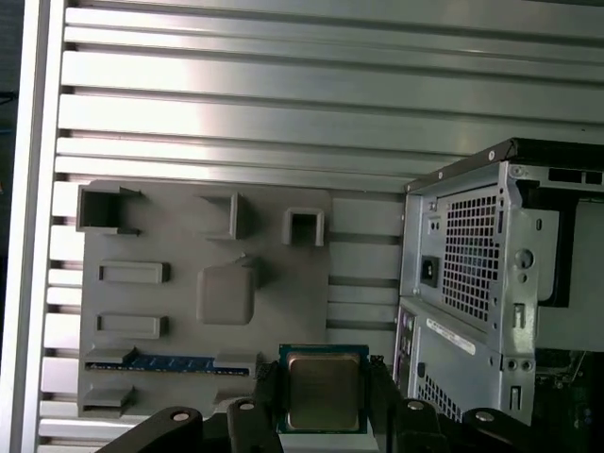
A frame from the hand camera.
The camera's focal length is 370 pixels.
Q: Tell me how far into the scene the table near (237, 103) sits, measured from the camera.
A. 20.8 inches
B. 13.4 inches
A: B
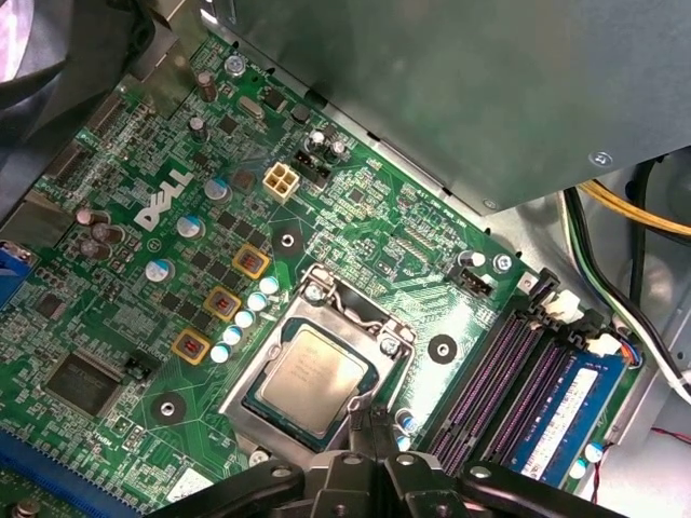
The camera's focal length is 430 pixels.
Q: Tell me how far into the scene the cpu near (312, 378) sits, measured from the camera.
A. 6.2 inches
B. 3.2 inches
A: A
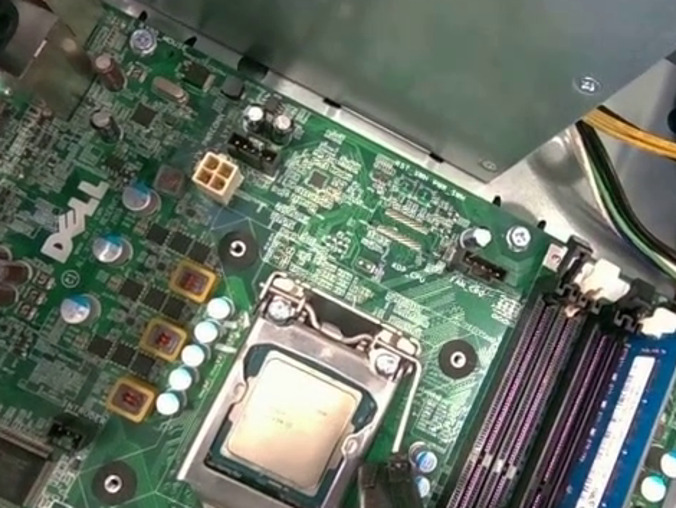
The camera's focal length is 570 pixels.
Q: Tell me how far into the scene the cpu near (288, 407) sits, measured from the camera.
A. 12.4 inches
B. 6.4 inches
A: B
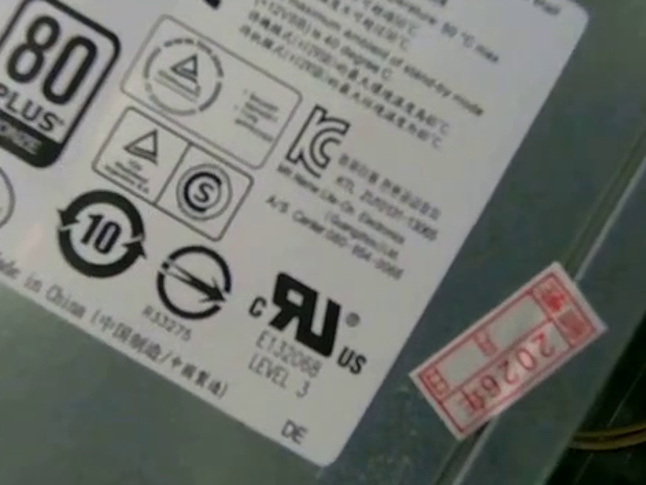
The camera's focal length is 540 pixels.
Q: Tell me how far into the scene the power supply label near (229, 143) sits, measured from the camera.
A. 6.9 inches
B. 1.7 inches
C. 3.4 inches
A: B
